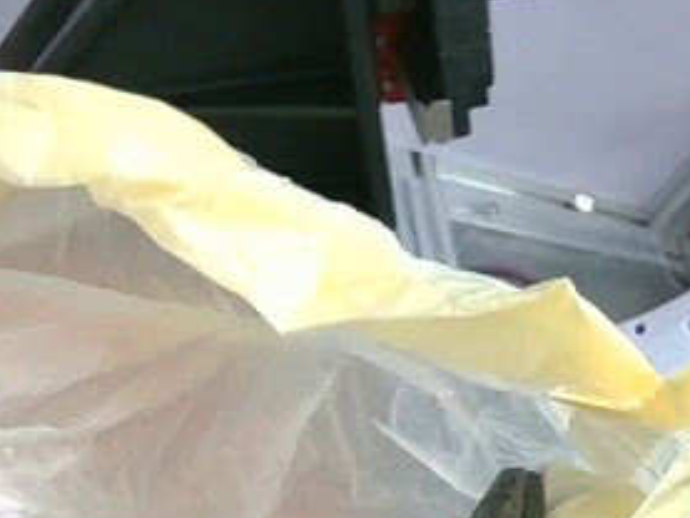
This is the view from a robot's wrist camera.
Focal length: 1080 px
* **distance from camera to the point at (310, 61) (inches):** 8
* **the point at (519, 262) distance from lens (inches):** 30
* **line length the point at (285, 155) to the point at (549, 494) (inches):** 4
